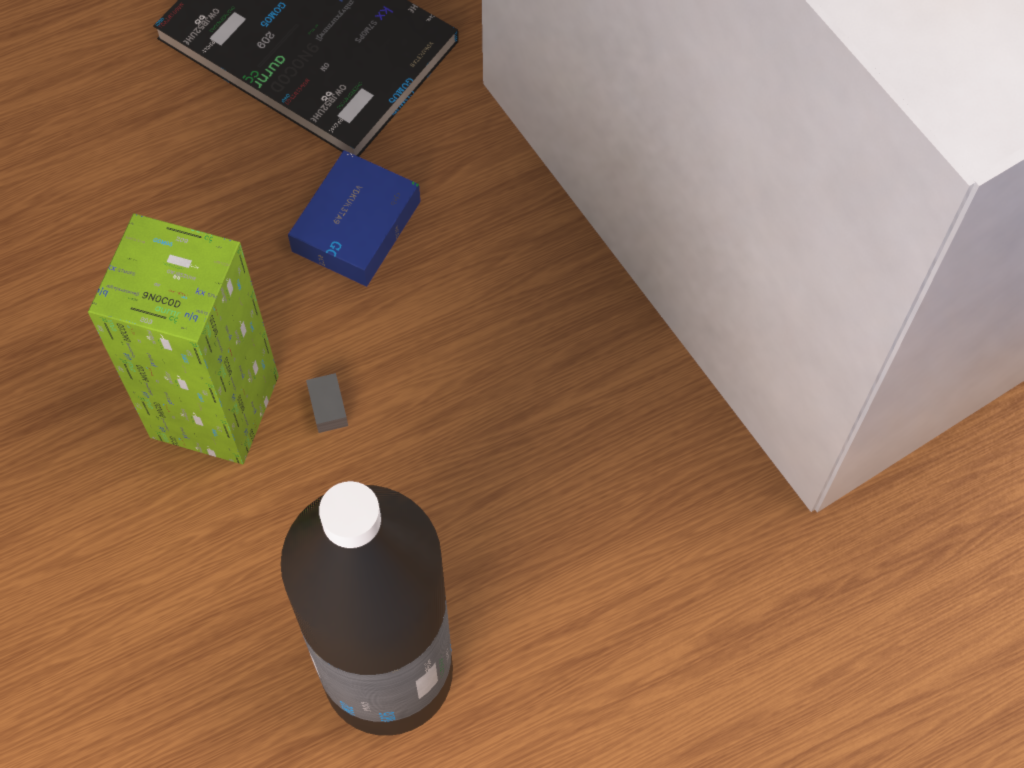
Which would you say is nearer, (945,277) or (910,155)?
(910,155)

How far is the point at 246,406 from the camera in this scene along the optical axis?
3.754ft

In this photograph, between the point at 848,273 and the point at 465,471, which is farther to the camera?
the point at 465,471

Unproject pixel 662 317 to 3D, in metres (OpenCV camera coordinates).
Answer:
(0.112, -0.049, 1.229)

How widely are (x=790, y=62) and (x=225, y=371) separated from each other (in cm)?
42.4

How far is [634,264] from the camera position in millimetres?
1224

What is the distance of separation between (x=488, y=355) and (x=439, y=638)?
0.959ft

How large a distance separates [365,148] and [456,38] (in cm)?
12.3

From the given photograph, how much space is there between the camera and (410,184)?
1.245 metres

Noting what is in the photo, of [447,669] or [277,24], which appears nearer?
[447,669]

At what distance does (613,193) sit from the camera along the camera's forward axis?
1.186m

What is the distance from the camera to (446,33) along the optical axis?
4.317 ft

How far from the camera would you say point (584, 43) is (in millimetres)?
1091

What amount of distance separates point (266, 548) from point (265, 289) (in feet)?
0.671

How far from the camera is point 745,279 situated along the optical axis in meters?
1.057

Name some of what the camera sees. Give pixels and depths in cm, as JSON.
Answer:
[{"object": "block", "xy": [327, 403], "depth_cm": 118.1}]

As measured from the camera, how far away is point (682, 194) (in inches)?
42.37

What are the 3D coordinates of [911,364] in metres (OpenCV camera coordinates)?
(0.235, -0.011, 0.974)
